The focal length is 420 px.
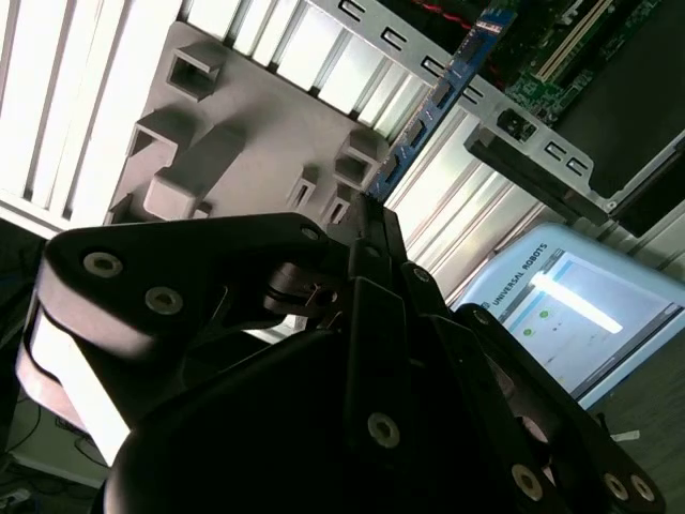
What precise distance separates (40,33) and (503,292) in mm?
472

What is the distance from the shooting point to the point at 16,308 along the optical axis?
1.050 metres

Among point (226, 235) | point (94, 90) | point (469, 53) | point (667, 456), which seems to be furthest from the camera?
point (667, 456)

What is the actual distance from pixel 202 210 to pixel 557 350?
1.344 ft

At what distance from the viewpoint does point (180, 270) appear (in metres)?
0.081

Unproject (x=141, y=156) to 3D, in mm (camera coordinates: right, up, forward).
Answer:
(-186, 91, 393)

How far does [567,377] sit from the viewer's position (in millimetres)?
497

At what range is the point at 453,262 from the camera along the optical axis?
0.446 meters

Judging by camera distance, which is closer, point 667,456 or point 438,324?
point 438,324

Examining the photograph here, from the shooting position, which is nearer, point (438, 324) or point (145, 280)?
point (145, 280)

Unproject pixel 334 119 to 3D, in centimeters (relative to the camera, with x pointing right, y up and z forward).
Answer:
(-0.6, 11.8, 36.9)

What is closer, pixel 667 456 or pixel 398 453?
pixel 398 453

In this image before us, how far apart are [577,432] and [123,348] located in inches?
3.65

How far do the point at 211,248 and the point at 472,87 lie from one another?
0.158 meters

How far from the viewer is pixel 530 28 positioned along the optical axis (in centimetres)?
27.8

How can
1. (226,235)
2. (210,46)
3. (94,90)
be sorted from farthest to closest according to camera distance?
(94,90) → (210,46) → (226,235)

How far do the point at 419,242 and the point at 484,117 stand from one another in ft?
0.785

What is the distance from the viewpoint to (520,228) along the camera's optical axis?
16.59 inches

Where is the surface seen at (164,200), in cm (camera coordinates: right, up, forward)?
(-11.0, 3.3, 26.2)

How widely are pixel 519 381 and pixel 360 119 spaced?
0.308 meters

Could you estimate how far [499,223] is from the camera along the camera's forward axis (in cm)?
41.9

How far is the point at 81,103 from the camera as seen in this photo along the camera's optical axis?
374mm

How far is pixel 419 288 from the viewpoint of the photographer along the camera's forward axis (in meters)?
0.119
